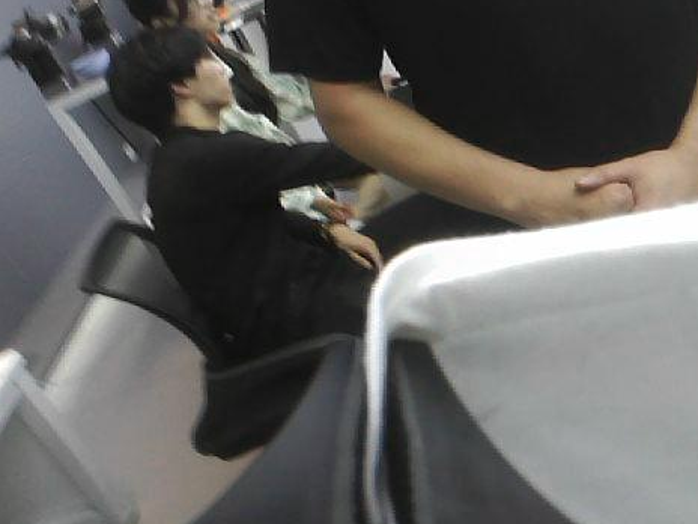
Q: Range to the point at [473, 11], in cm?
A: 73.2 cm
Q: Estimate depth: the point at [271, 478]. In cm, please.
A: 8.0 cm
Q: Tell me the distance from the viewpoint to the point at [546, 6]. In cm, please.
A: 72.4 cm
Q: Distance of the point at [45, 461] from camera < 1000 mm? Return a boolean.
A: false
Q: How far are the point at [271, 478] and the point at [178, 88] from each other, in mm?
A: 1459 mm
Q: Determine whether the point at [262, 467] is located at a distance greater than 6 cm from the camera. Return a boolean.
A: true
